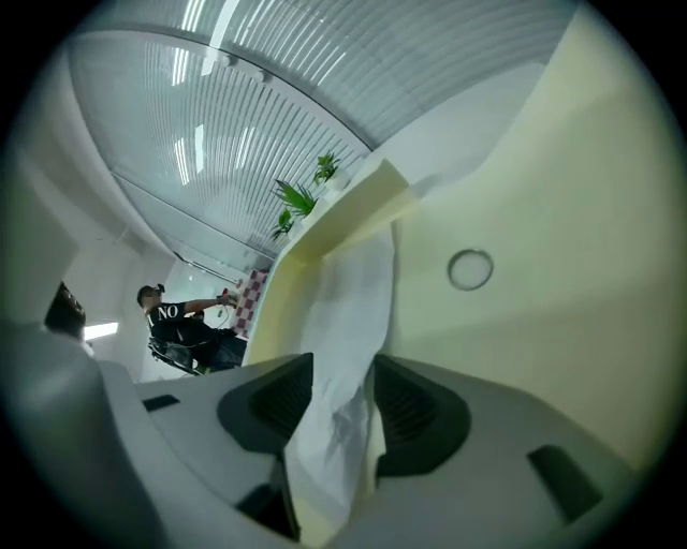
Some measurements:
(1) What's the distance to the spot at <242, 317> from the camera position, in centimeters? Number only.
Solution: 118.1
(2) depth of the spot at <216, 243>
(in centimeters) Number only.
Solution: 117.9
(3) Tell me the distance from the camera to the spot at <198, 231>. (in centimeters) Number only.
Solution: 104.1
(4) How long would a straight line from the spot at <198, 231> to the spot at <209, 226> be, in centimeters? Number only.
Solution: 23.2
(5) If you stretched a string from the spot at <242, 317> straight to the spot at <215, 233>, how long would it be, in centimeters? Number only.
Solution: 70.4
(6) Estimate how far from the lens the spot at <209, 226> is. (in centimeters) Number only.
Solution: 96.1
